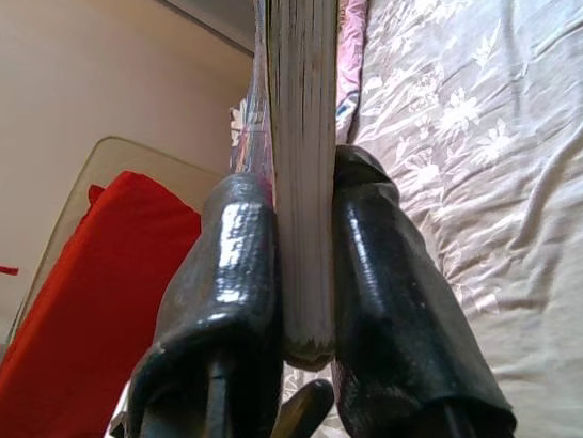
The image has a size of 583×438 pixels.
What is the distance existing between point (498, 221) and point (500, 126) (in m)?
0.135

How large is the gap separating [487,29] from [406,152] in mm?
211

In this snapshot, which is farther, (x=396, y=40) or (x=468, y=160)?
(x=396, y=40)

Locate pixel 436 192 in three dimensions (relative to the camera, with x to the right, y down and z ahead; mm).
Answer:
(205, -37, 605)

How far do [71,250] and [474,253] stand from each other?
93.8cm

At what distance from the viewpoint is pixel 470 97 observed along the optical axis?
2.025 ft

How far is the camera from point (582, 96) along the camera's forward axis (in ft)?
1.499

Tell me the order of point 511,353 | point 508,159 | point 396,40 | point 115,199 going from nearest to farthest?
point 511,353 < point 508,159 < point 396,40 < point 115,199

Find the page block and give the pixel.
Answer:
[302, 136]

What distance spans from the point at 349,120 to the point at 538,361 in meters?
0.598

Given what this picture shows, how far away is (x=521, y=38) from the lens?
1.864ft

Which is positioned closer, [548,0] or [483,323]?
[483,323]

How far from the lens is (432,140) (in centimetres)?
65.7

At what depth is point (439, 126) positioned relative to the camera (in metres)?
0.657

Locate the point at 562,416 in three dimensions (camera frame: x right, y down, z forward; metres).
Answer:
(0.233, 0.170, 0.362)

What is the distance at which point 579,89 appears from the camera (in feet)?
1.519

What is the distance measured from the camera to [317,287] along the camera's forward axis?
0.254 ft

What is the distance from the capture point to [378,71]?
88.9 centimetres
